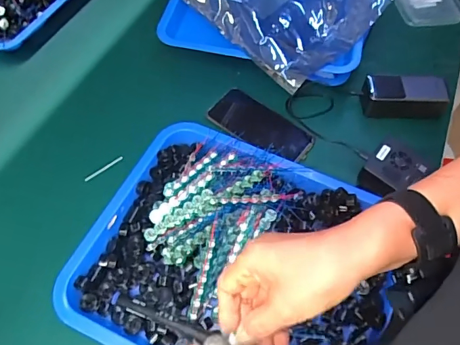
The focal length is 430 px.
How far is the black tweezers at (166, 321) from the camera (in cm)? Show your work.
Opposite edges: (115, 300), (207, 336)
Physical size across the line of sight ≈ 11.2 cm
Size in the image = √((207 - 115)² + (336 - 300)²) = 99 px
Distance = focal length × physical size / size in the image = 430 × 11.2 / 99 = 48.6 cm
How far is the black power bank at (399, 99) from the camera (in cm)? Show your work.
Opposite edges: (360, 96), (449, 98)
Physical size across the line of sight ≈ 14.2 cm
Size in the image = √((449 - 360)² + (98 - 96)²) = 89 px
Distance = focal length × physical size / size in the image = 430 × 14.2 / 89 = 68.6 cm
